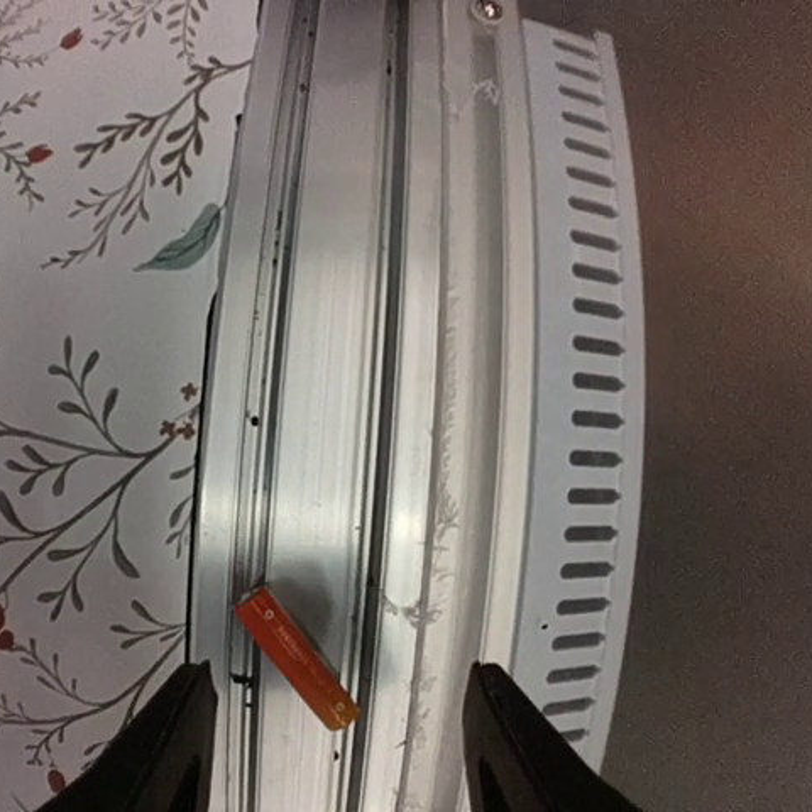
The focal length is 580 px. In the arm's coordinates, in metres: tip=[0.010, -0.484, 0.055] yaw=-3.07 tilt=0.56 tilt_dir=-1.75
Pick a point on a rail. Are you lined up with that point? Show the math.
Rail: at (329, 339)
Going straight down, the gripper lands at: (310, 621)
Error right in the image ≈ 0.004 m
Error up in the image ≈ 0.073 m
Image right, in the arm's axes = (cos(yaw), sin(yaw)) = (cos(-3.07), sin(-3.07)) = (-0.997, -0.072)
Image up, in the arm's axes = (-sin(yaw), cos(yaw)) = (0.072, -0.997)
Move = error right * image right + error up * image up = 0.004 * (-0.997, -0.072) + 0.073 * (0.072, -0.997) = (0.001, -0.073) m
New position = tip + move = (0.010, -0.484) + (0.001, -0.073) = (0.011, -0.557) m
Distance to move = sqrt(0.001^2 + (-0.073)^2) = 0.073 m
Lined up (within 0.02 m)? 0.073 >= 0.02, so no
